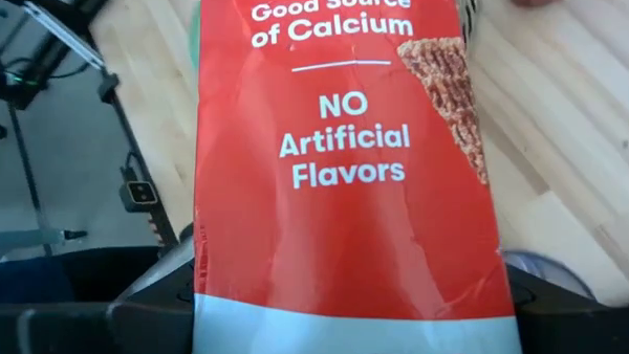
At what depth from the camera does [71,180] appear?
6.612 ft

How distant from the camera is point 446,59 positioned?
69mm

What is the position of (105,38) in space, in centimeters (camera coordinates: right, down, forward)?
(-42.5, -28.3, 67.1)

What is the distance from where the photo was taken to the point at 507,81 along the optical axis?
0.37 meters

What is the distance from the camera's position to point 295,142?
6.3cm

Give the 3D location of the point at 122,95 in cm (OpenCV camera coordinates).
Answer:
(-36.9, -15.6, 63.7)

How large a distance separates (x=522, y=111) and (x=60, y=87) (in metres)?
2.65

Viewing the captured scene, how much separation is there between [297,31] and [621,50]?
40.9cm

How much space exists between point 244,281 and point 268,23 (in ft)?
0.17

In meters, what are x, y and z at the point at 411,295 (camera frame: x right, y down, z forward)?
(0.016, 0.020, 0.057)

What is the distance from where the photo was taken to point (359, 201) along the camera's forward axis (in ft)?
0.20

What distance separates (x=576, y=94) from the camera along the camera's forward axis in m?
0.34

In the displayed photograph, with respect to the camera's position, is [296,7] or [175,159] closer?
[296,7]

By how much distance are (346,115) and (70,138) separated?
2.51 meters

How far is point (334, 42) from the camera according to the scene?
0.220 ft

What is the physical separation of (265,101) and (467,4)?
411 millimetres

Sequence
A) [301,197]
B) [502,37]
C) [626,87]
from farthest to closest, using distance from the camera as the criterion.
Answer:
[502,37] > [626,87] > [301,197]

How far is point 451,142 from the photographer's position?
65 mm

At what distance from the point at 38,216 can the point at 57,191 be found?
0.24 metres

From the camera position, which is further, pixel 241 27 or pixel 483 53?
pixel 483 53

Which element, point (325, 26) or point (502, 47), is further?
point (502, 47)

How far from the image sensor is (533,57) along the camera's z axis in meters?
0.36

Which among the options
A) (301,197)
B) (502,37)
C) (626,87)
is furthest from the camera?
(502,37)
